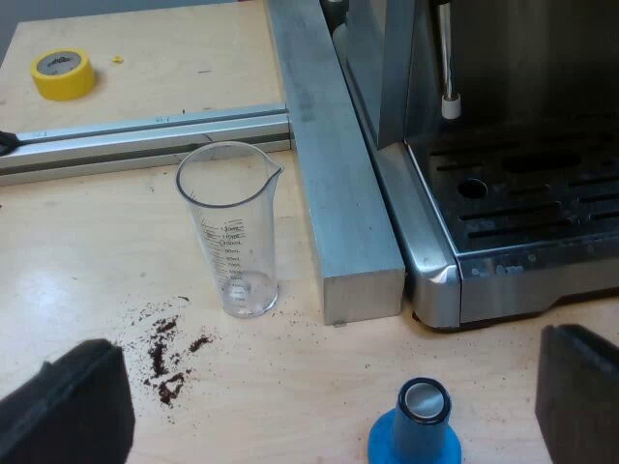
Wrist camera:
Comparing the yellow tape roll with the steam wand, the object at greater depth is the yellow tape roll.
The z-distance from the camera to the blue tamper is 26.7 cm.
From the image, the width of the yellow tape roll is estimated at 5.4 cm.
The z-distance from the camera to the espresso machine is 39.3 cm.
